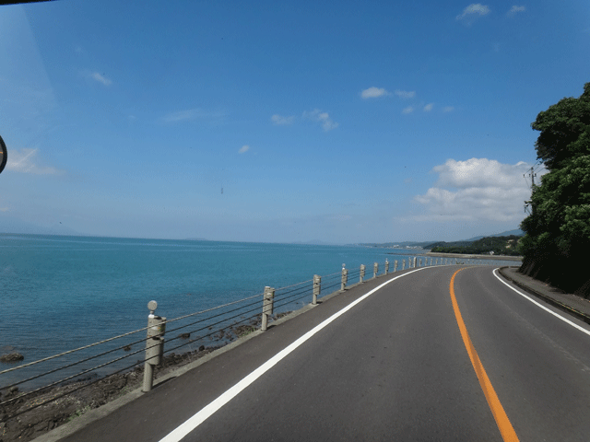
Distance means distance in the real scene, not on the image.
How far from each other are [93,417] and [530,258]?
36.8m

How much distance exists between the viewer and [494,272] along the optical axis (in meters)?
35.0

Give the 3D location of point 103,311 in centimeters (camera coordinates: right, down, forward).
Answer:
(-1283, 609, 2320)

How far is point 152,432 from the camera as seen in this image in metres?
3.67

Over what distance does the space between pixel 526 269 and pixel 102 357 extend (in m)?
34.1

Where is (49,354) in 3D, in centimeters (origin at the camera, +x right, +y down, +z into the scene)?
(-1003, 544, 1412)

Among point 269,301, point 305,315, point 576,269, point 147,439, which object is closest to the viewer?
point 147,439

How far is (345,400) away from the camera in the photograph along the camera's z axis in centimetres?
449

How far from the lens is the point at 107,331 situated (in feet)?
58.7

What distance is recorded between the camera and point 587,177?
47.0ft

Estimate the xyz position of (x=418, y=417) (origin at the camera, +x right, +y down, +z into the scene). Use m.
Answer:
(1.47, 2.33, 4.10)

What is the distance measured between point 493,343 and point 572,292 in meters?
13.5

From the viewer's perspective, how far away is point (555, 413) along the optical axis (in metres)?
4.35

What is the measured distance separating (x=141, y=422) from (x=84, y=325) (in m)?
18.8

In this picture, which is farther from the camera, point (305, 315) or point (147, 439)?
point (305, 315)

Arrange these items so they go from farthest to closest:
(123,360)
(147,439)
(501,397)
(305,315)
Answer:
1. (123,360)
2. (305,315)
3. (501,397)
4. (147,439)

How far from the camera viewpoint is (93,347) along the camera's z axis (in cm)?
1453

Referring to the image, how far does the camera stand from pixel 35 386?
10.8 metres

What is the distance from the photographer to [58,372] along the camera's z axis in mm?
12086

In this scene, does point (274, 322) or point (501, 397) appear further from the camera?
point (274, 322)

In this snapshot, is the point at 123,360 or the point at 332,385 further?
the point at 123,360

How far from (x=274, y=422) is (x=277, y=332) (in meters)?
4.13

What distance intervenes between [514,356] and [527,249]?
31239 mm
